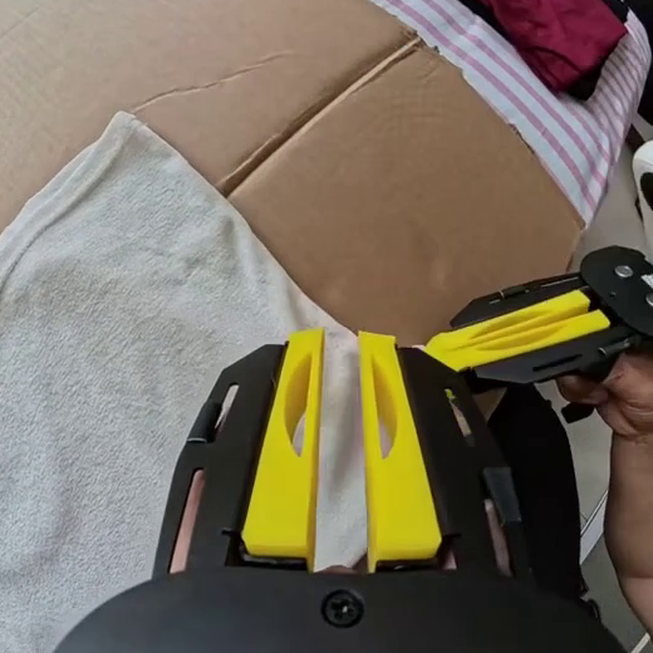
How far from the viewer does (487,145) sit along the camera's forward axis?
1.120 feet

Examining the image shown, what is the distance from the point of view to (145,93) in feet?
0.887

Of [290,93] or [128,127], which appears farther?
[290,93]

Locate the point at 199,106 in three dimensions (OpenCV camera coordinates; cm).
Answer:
(-11.8, -20.4, 28.0)

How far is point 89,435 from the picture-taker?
233mm

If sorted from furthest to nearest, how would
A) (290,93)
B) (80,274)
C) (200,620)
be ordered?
(290,93)
(80,274)
(200,620)

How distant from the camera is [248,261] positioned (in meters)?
0.272

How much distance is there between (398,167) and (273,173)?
11.9 centimetres

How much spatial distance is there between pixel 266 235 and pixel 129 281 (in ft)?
0.384

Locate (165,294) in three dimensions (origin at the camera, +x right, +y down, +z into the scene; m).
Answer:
(-0.125, -0.025, 0.258)

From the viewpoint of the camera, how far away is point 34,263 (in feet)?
0.753

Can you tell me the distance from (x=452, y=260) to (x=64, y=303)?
34.4 cm

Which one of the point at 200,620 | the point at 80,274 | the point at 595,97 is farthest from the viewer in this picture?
the point at 595,97

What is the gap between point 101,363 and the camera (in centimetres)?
24.3

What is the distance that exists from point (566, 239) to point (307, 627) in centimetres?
46.6

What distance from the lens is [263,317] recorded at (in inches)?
10.75

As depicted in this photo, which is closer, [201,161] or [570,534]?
[201,161]

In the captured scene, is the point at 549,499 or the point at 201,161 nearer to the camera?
the point at 201,161

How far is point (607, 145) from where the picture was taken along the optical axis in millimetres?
411

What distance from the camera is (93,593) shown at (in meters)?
0.215

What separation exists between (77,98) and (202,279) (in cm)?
24.2

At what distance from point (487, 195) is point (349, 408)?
265 millimetres

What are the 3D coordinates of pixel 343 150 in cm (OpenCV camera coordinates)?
(1.5, -16.3, 30.4)
